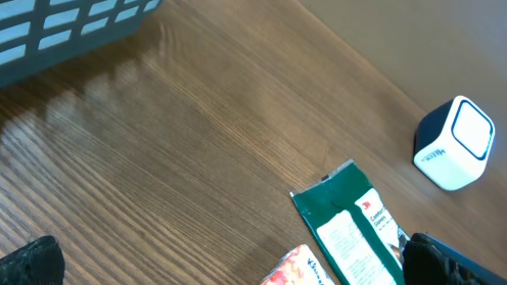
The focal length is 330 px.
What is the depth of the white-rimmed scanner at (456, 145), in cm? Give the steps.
Real span ≈ 11.9 cm
Opposite edges: (426, 115), (483, 172)
Apparent span = √((483 − 426)² + (172 − 115)²) = 81 px
Distance = focal length × real span / apparent span = 330 × 11.9 / 81 = 48.5 cm
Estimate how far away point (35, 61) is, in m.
0.265
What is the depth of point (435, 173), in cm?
50.2
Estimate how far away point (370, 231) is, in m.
0.360
